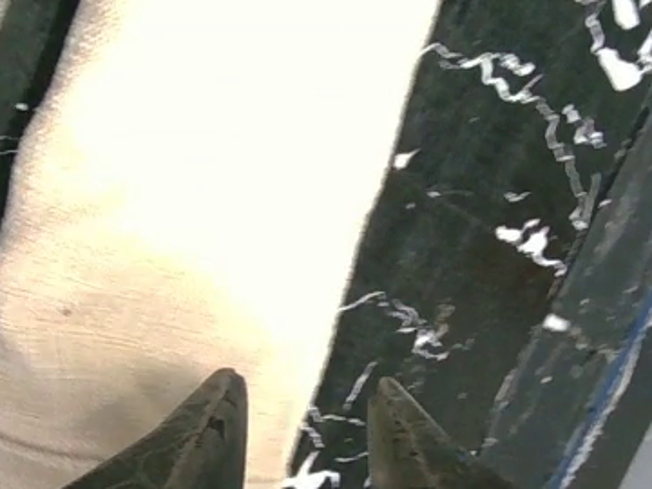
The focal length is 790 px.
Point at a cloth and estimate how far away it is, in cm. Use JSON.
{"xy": [214, 131], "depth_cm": 15.3}
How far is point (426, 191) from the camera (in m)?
0.223
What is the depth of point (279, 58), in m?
0.157
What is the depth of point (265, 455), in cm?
17.3
